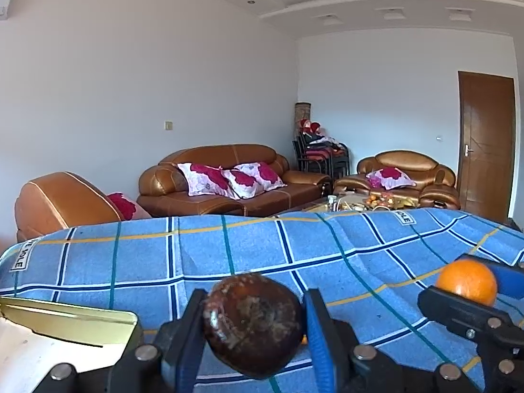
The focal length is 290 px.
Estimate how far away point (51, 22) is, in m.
1.53
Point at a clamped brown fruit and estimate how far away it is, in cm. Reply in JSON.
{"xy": [252, 325], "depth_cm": 9.7}
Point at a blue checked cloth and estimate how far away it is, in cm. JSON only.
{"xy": [217, 251], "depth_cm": 38.3}
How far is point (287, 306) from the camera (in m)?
0.10
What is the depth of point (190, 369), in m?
0.08
